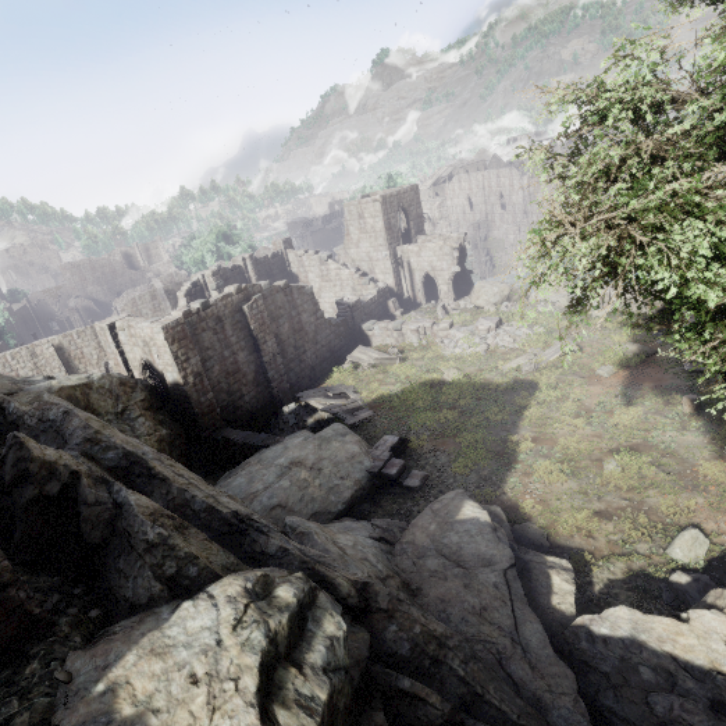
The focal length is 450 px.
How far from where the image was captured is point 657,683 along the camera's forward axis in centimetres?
752

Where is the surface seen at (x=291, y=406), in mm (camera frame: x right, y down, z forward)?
(-3989, 2402, 24277)

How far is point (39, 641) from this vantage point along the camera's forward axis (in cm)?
526

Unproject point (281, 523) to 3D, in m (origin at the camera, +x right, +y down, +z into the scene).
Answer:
(-2.82, 5.50, 15.05)

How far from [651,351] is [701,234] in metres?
16.5

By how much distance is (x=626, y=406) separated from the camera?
1752 cm

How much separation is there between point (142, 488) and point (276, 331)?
17.0 meters

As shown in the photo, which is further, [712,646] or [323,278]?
[323,278]

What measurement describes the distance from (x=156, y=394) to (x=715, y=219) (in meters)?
20.9

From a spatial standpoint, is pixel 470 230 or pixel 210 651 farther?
pixel 470 230

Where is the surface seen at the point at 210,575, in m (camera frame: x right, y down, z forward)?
(-2.25, 3.12, 6.40)

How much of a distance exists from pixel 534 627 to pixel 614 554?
14.3ft

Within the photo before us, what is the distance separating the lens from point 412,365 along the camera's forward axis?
2701 cm

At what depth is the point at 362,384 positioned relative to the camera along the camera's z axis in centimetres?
2635

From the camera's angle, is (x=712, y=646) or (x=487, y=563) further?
(x=487, y=563)

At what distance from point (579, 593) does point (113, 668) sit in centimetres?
1033

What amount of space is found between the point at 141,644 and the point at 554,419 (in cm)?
1643

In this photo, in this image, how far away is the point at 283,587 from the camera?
19.1ft

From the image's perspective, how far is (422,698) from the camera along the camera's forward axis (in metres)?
5.75

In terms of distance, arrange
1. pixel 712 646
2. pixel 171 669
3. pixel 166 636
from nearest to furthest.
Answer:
pixel 171 669
pixel 166 636
pixel 712 646

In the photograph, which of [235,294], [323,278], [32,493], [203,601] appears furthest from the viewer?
[323,278]

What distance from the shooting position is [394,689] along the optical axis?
5884 mm

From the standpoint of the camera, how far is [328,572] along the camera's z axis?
749cm
